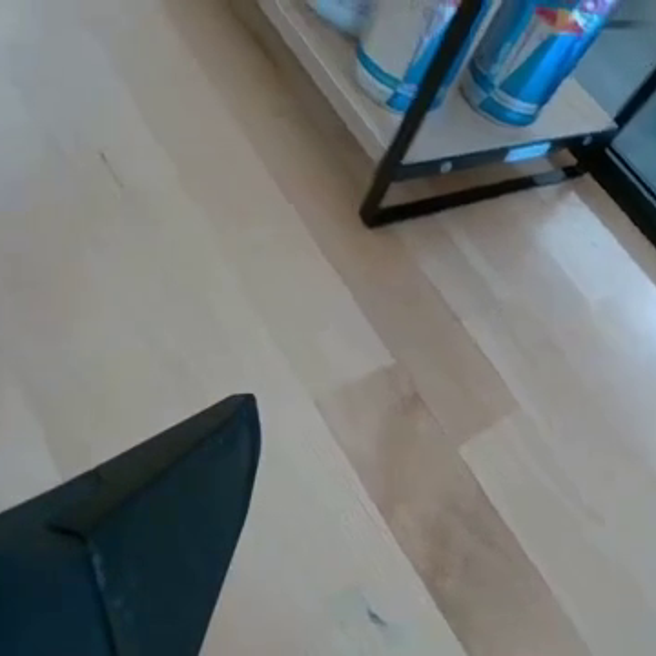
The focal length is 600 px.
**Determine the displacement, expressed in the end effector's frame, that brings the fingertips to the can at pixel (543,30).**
Measured from the fingertips in the gripper's frame, the can at pixel (543,30) lies 54mm to the right, 89mm up and 229mm forward.

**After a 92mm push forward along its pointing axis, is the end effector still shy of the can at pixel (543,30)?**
yes

